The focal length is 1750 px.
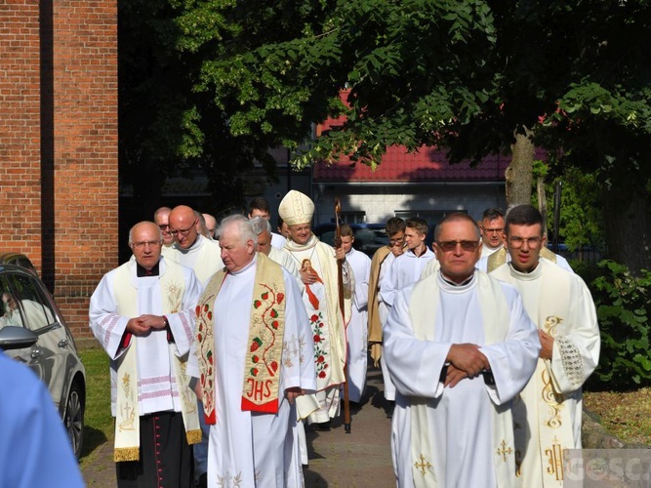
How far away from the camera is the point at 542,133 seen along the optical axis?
78.3 ft

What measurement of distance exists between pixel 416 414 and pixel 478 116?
11.5 metres

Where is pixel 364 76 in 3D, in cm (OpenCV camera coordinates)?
(41, -175, 1826)

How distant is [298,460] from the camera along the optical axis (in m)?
10.7

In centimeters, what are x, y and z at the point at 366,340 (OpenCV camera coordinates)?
(49, 115, 2092)

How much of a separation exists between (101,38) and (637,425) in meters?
13.9

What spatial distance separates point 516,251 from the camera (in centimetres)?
942

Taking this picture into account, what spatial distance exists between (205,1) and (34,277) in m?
26.5

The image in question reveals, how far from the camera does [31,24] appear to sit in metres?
25.4

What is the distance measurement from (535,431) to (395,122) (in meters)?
9.41

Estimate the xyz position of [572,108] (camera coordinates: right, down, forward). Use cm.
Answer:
(232, -127, 1645)

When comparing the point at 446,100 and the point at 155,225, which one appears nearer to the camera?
the point at 155,225

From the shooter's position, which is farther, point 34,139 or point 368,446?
point 34,139

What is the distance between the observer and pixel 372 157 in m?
19.1

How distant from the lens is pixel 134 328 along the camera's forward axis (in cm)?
1169

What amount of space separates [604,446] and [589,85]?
4.82 m

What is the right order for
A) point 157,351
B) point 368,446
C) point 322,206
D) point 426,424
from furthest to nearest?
point 322,206 → point 368,446 → point 157,351 → point 426,424

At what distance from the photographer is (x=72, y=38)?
87.5 ft

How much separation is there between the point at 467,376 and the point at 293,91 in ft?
42.9

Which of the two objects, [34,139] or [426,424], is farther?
[34,139]

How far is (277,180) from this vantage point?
159ft

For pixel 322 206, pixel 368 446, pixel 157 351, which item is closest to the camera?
pixel 157 351

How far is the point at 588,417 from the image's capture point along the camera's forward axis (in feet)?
48.3
